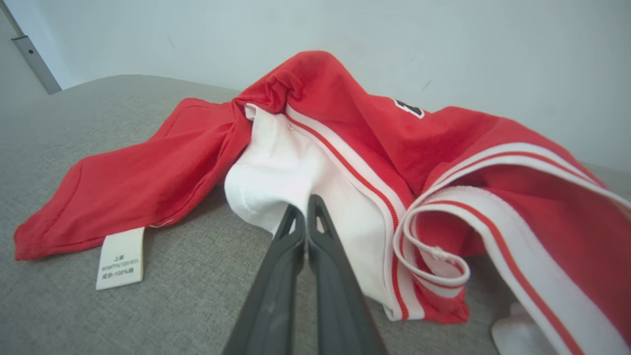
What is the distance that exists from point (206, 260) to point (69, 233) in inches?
3.35

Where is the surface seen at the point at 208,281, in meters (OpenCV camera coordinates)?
(-0.057, 0.057, 0.129)

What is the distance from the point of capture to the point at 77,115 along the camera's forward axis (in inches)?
9.63

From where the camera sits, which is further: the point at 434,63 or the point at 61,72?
the point at 61,72

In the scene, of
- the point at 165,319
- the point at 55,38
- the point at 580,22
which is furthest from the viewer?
the point at 55,38

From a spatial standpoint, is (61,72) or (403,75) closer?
(403,75)

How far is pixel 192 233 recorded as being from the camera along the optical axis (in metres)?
0.148

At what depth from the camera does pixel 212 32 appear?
48.1 centimetres

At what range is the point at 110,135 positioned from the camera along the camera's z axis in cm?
21.7

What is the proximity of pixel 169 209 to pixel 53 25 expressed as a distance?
0.954 meters

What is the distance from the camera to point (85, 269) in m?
0.134

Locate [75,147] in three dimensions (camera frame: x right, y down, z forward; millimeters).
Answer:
(-214, -26, 207)

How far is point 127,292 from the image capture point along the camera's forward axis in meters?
0.126

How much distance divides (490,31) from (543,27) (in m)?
0.062

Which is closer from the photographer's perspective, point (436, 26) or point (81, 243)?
point (81, 243)

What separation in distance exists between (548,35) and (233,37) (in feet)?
1.663

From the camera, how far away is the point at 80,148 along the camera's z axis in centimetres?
20.6

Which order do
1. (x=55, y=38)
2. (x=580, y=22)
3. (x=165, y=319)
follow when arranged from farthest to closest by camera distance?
(x=55, y=38)
(x=580, y=22)
(x=165, y=319)

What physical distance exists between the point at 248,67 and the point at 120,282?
0.464 meters

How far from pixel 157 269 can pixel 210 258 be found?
30mm

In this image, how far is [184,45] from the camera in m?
0.523

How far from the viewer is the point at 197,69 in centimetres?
54.5

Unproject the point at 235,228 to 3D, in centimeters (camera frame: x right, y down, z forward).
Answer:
(-4.9, 3.3, 15.1)
